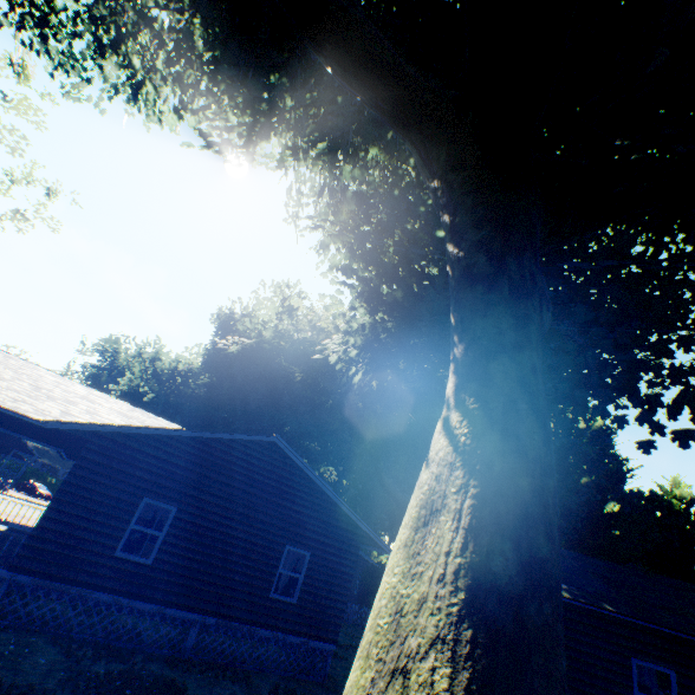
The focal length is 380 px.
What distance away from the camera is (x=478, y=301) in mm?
7990

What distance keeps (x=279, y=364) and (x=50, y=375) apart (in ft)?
59.6

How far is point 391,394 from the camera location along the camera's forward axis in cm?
2622

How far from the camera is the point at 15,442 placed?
46.6m

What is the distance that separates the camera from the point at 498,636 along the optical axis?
4.52m

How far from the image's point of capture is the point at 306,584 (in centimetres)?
1315

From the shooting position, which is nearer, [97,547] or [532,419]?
[532,419]

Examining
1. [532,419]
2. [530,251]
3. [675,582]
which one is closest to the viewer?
[532,419]

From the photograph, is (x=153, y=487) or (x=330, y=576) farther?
(x=330, y=576)

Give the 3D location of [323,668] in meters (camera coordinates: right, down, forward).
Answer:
(-0.82, 10.99, 12.78)

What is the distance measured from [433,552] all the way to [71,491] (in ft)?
32.9

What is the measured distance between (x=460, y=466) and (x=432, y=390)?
15344 millimetres

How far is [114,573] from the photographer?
10.3 meters

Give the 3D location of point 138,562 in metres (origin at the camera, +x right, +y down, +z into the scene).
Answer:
(-5.95, 6.12, 10.71)

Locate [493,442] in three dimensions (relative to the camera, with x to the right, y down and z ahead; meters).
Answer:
(2.40, 1.56, 6.17)

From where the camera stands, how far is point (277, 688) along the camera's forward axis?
10.6 m

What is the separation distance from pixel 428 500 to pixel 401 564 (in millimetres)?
1103

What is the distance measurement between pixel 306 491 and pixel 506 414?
9736mm

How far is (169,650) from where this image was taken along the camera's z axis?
34.8 ft

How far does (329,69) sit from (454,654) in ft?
42.9

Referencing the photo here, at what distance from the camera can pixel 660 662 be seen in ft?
34.1

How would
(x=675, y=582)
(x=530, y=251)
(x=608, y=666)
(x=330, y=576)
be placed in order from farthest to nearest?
(x=675, y=582)
(x=330, y=576)
(x=608, y=666)
(x=530, y=251)

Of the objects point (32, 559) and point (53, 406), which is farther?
point (53, 406)
